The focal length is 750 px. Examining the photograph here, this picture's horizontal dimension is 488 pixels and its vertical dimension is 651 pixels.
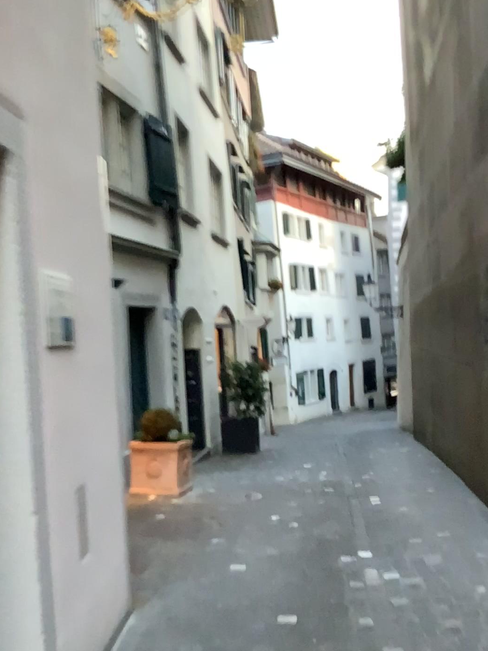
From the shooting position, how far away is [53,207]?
308 centimetres

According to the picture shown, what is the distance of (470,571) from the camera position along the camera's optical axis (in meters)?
4.45

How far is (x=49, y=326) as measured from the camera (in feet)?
9.57

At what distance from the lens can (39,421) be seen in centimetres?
274

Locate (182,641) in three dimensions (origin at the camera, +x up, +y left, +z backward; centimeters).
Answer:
(-151, 29, -354)

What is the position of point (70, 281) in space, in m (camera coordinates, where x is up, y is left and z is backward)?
(0.19, 0.75, -3.25)

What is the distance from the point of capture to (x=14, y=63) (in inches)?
108

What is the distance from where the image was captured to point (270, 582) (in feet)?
14.6

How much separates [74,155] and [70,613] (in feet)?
6.57

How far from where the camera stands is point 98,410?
3.70 meters

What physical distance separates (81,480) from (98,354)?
2.21ft

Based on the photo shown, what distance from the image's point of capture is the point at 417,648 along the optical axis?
11.1 ft

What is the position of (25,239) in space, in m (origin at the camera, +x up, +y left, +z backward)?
(0.31, 0.79, -2.72)

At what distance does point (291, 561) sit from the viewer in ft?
15.9
